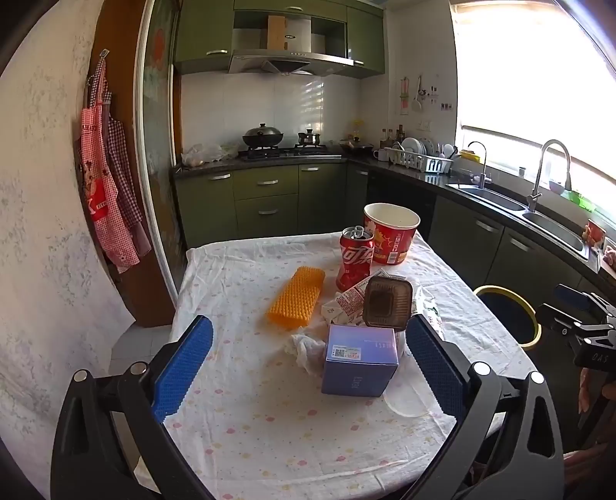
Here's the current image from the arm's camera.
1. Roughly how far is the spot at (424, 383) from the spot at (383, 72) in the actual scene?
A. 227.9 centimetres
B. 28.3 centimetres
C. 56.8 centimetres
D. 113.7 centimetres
A. 227.9 centimetres
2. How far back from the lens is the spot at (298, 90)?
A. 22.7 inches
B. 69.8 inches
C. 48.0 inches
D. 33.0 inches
B. 69.8 inches
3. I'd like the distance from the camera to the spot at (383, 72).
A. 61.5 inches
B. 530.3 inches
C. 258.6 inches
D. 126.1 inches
A. 61.5 inches
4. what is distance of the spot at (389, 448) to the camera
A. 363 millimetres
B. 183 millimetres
B. 183 millimetres
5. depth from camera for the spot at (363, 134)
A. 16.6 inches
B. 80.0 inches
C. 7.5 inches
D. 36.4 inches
B. 80.0 inches
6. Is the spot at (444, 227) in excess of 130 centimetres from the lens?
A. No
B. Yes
A. No
